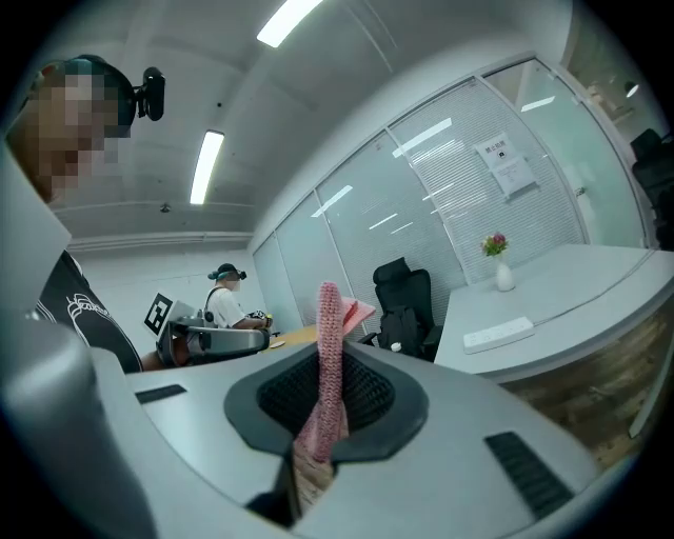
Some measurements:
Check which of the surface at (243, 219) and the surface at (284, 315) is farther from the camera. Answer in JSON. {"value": "surface at (243, 219)"}
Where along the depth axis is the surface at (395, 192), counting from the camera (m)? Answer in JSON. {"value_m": 1.39}
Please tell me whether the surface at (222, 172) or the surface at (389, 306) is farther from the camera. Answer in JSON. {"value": "surface at (222, 172)"}
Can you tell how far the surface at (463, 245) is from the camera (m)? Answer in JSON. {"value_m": 1.06}
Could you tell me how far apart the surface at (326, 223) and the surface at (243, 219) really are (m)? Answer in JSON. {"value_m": 2.78}
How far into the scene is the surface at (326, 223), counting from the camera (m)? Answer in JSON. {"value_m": 1.96}
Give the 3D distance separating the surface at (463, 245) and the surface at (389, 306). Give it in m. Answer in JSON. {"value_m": 0.84}
